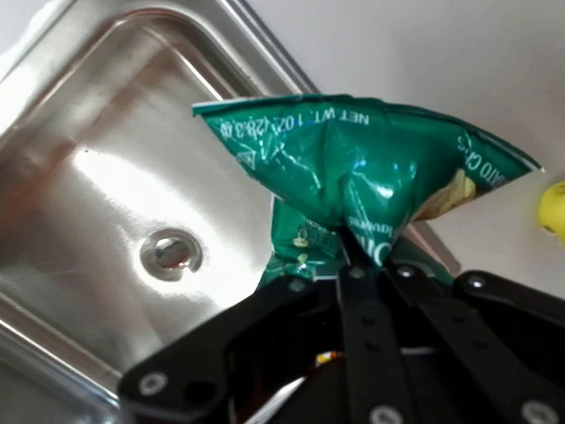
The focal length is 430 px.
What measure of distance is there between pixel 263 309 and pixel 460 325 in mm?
46

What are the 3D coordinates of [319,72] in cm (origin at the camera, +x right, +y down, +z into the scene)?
(2.6, -9.9, 30.5)

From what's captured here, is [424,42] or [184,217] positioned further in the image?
[184,217]

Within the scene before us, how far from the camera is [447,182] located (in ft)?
0.438

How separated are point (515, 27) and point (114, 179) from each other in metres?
0.374

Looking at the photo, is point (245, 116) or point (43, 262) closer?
point (245, 116)

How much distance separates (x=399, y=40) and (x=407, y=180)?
0.692 ft

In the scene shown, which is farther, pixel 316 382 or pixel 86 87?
pixel 86 87

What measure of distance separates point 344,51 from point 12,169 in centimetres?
33.2

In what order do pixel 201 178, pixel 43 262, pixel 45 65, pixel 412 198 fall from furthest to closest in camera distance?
pixel 43 262
pixel 201 178
pixel 45 65
pixel 412 198

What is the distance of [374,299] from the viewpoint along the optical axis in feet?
0.352

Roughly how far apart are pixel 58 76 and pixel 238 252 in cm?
25.4

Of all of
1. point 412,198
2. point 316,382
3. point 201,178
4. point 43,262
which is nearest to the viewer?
point 316,382

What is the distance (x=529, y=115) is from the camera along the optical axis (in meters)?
0.330

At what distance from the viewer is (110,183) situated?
1.439 ft

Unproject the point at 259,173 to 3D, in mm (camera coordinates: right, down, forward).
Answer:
(-7, -12, 138)

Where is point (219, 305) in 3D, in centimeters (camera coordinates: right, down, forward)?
(-7.5, 11.1, 51.0)

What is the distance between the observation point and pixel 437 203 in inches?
5.52

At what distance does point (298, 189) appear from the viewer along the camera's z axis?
0.444 feet

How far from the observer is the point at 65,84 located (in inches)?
12.33

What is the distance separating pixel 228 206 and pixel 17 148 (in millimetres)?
198

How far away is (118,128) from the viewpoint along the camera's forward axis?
1.350 feet

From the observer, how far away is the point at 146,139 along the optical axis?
41.7cm
